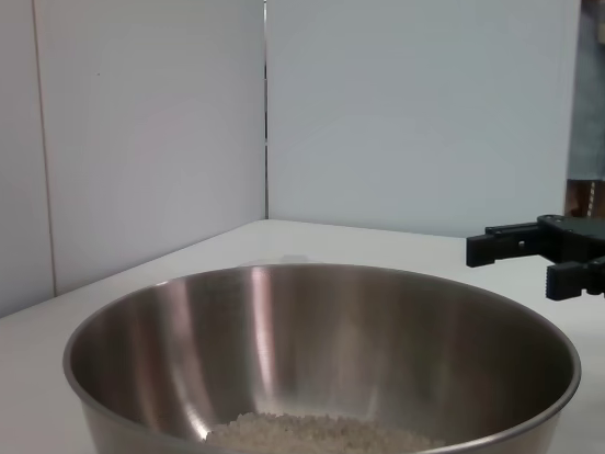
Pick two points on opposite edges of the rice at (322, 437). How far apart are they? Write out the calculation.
True size ≈ 12.9 cm
Edge pixels: (210, 433), (443, 442)
Size in pixels = √((443 − 210)² + (442 − 433)²) = 233 px
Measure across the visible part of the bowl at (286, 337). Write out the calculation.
True size ≈ 20.3 cm
Edge pixels: (65, 371), (580, 371)
Size in pixels = 580 − 65 = 515 px
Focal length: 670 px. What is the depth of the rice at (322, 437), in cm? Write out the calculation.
Distance from the camera = focal length × true size / size in pixels = 670 × 12.9 / 233 = 37.1 cm
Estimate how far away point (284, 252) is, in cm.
79.4
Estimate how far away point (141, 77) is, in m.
0.711
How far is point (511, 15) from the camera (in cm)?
77.7
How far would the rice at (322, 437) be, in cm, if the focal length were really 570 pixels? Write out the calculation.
Distance from the camera = focal length × true size / size in pixels = 570 × 12.9 / 233 = 31.6 cm
